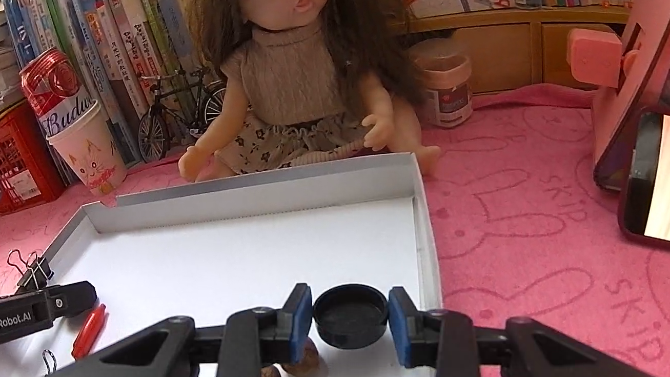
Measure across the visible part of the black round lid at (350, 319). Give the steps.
Physical size ~ 2.7 cm
Edges: (350, 284), (350, 349)
Apparent size = 349 - 284 = 65 px
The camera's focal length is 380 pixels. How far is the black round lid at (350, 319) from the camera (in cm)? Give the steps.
Distance from the camera = focal length * physical size / apparent size = 380 * 2.7 / 65 = 15.8 cm
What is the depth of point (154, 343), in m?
0.08
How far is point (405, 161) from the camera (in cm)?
24.4
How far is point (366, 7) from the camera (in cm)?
27.1
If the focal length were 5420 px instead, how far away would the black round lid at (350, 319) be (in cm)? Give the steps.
Distance from the camera = focal length * physical size / apparent size = 5420 * 2.7 / 65 = 225.1 cm
